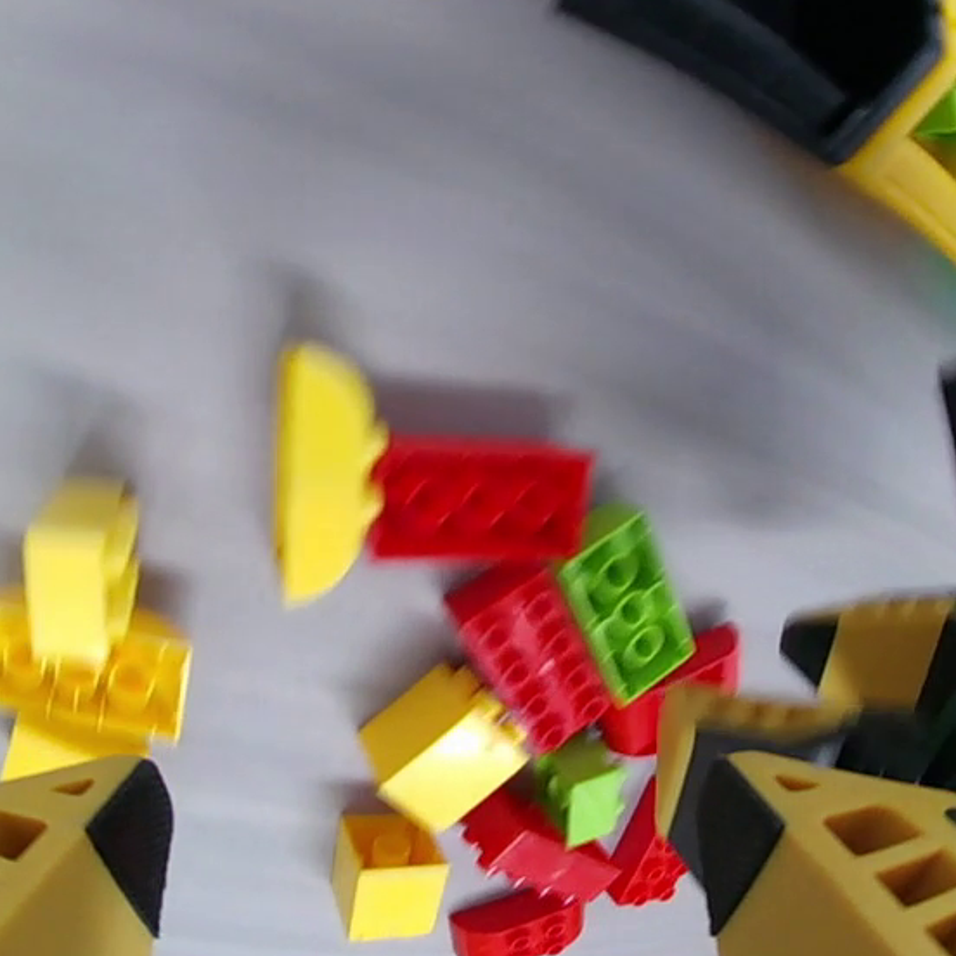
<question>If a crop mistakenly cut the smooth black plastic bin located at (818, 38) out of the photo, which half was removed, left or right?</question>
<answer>Right</answer>
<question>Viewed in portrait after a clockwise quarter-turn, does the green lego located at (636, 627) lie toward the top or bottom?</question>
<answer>Bottom</answer>
